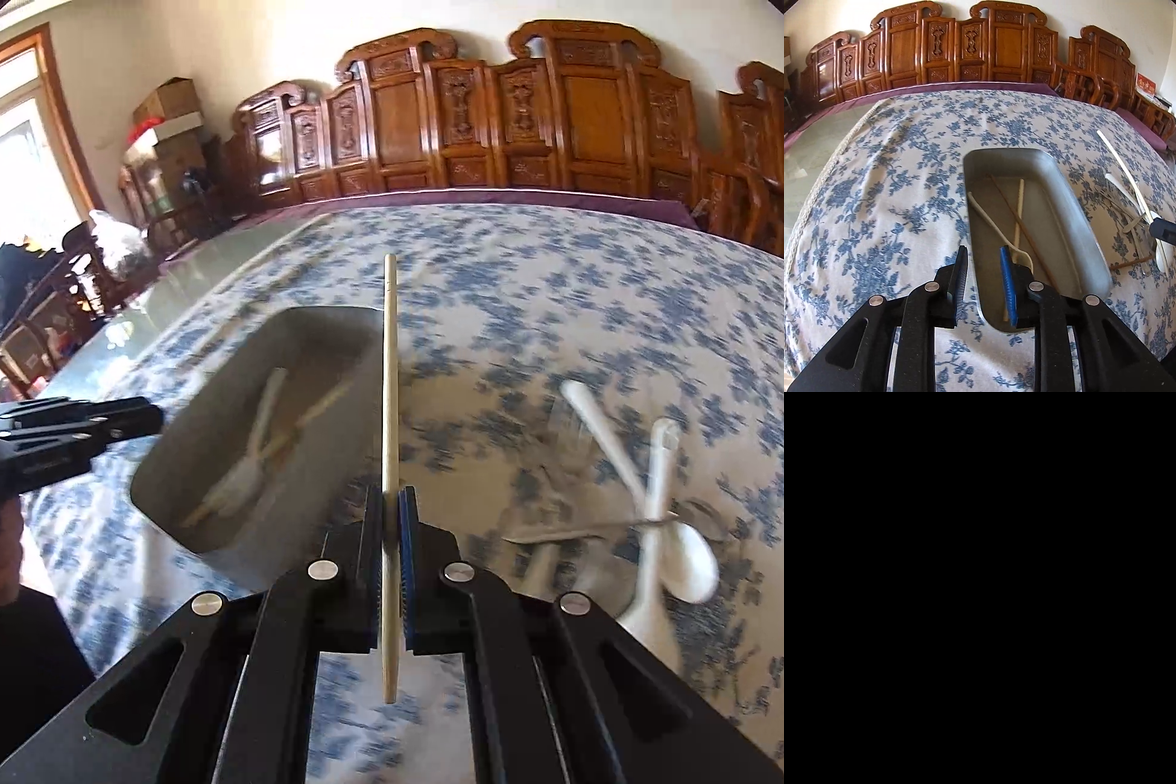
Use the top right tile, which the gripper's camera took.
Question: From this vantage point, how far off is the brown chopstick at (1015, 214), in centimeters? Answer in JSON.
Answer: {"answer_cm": 23.2}

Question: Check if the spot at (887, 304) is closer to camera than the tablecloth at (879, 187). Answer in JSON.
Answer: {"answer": true}

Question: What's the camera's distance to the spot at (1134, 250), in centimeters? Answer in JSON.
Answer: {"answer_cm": 19.7}

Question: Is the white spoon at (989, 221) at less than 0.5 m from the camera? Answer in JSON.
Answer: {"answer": true}

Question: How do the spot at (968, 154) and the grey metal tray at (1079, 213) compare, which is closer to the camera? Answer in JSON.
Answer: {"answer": "grey metal tray at (1079, 213)"}

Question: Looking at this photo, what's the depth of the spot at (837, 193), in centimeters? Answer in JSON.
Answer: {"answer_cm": 25.3}

